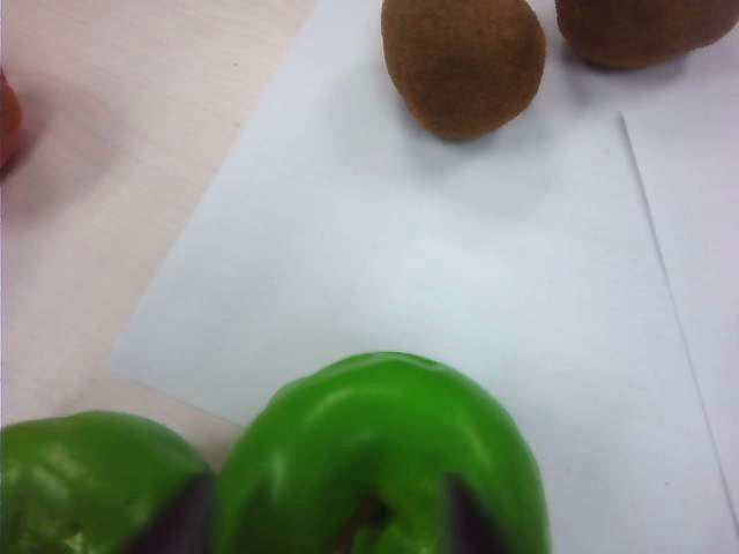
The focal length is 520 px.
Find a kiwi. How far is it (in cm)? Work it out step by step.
Pixel: (463, 60)
Opposite edges: (388, 69), (542, 69)
Span in the image = 542 - 388 = 154 px
True span: about 5.7 cm
Depth = focal length * true span / span in the image = 520 * 5.7 / 154 = 19.2 cm
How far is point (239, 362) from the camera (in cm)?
19.3
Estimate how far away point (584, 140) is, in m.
0.217
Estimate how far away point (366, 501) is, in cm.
11.1
